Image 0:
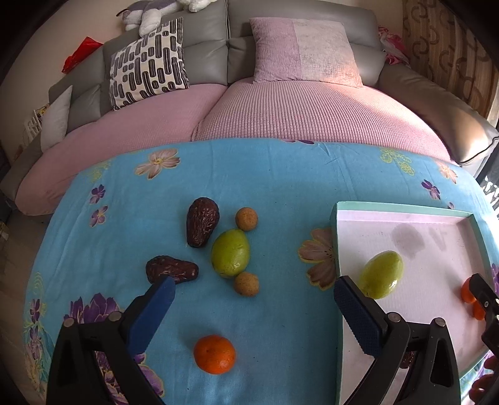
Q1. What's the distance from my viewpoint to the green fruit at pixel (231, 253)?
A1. Approximately 0.172 m.

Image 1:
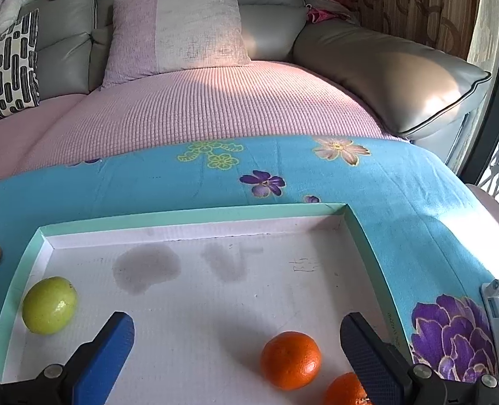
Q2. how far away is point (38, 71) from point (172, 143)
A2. Approximately 0.781 m.

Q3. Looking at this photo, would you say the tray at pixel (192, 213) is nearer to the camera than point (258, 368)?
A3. Nope.

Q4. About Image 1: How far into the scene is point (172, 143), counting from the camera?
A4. Approximately 0.396 m.

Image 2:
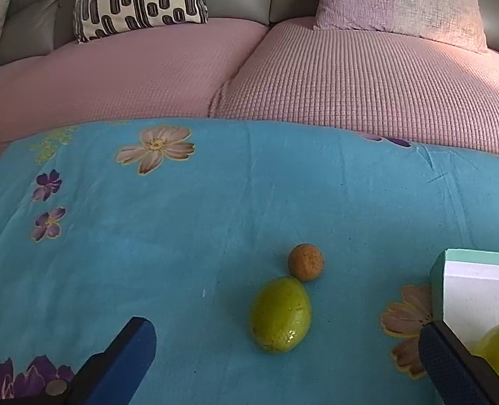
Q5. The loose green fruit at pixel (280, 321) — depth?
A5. Approximately 0.174 m.

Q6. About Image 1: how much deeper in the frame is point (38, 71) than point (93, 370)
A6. Approximately 0.599 m.

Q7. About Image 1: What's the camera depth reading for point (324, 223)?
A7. Approximately 0.236 m.

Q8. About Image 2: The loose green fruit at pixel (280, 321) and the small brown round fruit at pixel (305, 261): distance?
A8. Approximately 0.051 m.

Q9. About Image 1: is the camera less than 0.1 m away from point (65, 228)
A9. Nope.

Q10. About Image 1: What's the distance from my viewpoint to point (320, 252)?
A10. Approximately 0.223 m.

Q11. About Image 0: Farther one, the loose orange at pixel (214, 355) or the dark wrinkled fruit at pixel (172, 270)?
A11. The dark wrinkled fruit.

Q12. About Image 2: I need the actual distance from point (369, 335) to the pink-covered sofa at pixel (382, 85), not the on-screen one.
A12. Approximately 0.352 m.

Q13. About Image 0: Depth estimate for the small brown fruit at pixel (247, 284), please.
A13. Approximately 0.162 m.

